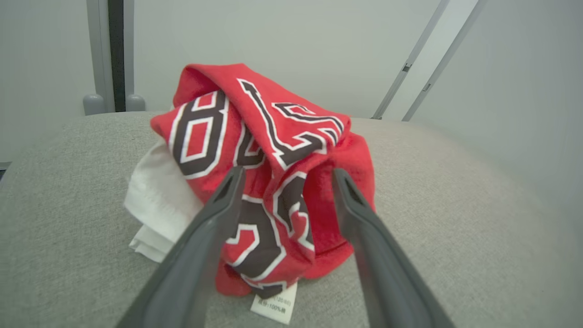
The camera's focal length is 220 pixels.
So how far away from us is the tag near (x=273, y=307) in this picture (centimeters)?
~13.6 centimeters.
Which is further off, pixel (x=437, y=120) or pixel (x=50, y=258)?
Pixel (x=437, y=120).
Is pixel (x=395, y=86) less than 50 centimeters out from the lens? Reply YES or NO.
NO.
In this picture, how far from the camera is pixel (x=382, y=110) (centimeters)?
~117.2 centimeters.
